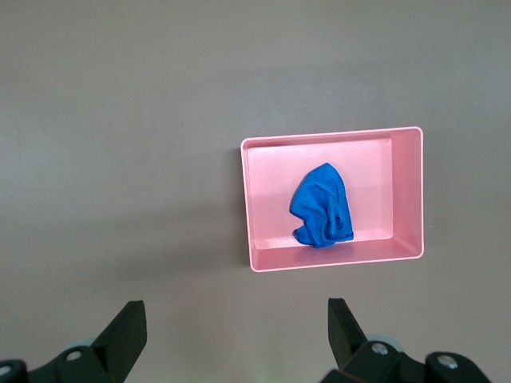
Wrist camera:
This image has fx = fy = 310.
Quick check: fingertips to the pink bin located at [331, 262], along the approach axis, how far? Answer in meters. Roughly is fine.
Roughly 0.40 meters ahead of the tips.
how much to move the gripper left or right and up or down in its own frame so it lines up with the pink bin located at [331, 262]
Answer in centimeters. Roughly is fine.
Move 15 centimeters right and 12 centimeters down.
